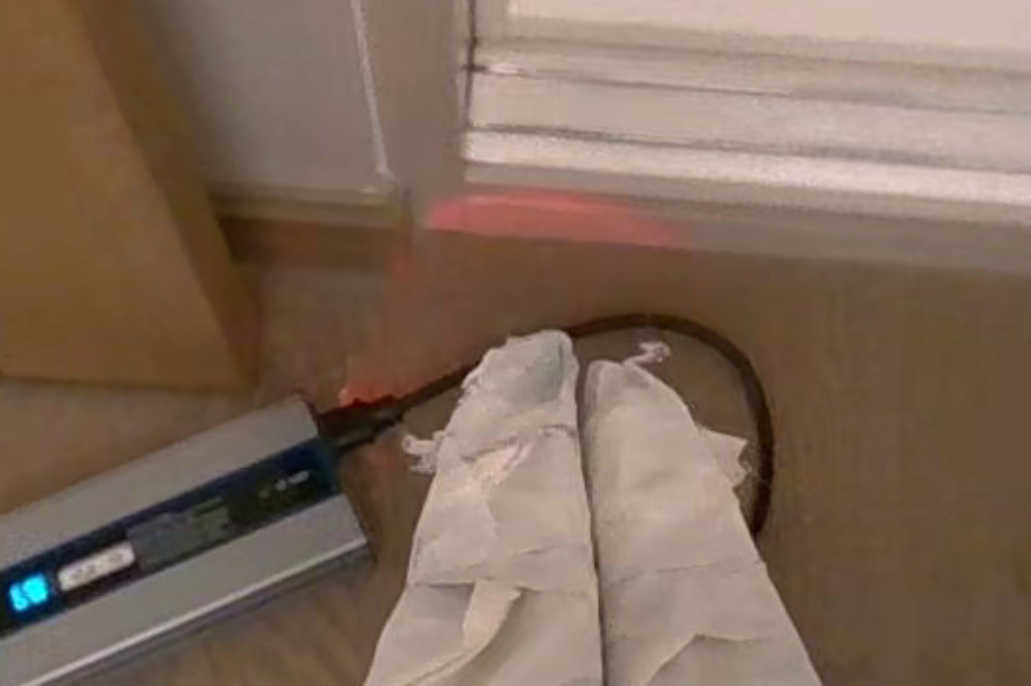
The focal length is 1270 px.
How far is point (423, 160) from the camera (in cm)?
73.0
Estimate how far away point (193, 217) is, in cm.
60.1
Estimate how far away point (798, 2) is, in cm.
76.3
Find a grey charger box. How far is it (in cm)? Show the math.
Position in the image: (221, 523)
Edge pixels: (121, 466), (192, 635)
Apparent span = sqrt((192 - 121)^2 + (635 - 466)^2) = 183 px
Physical span ≈ 10.3 cm
Distance = focal length * physical span / apparent span = 1270 * 10.3 / 183 = 71.5 cm
